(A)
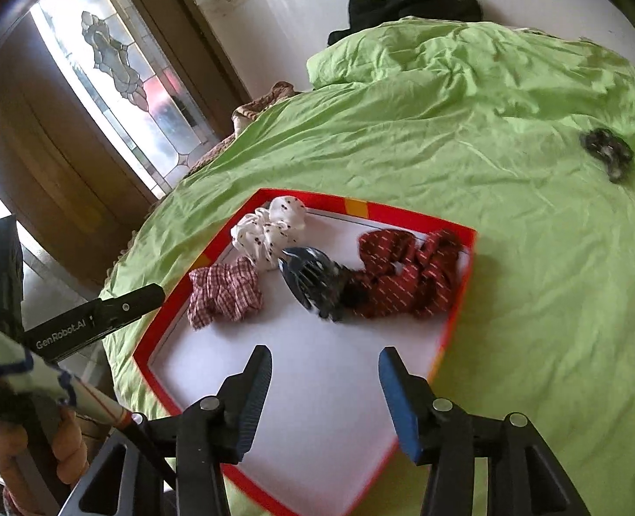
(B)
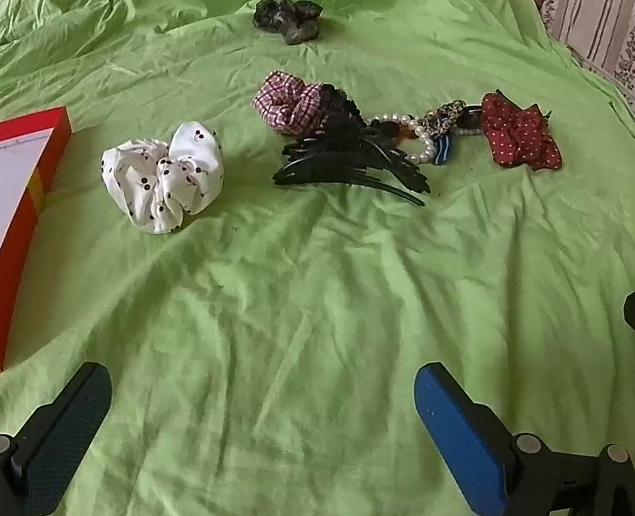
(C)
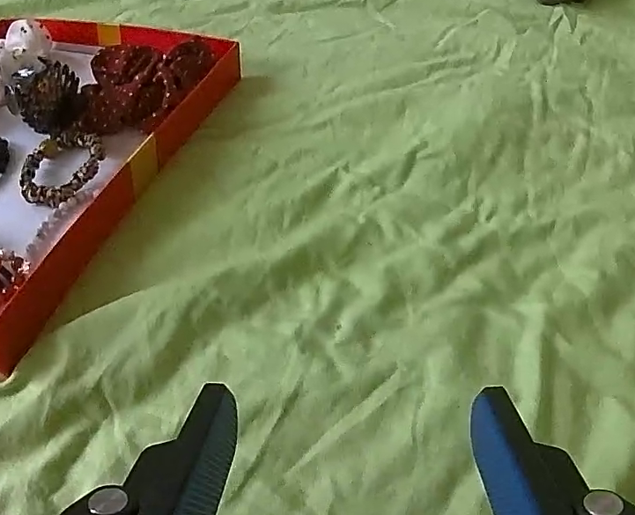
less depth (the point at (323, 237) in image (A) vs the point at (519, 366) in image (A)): point at (519, 366) in image (A)
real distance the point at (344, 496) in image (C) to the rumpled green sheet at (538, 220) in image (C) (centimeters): 18.0
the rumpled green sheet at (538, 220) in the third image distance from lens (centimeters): 27.8
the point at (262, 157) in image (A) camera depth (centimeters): 48.7
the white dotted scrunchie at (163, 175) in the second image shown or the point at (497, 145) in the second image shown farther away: point at (497, 145) in the second image shown
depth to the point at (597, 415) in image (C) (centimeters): 19.7
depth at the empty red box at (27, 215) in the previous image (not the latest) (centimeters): 18.8
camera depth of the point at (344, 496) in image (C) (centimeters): 18.9
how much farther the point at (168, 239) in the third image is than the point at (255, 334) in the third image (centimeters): 4.0
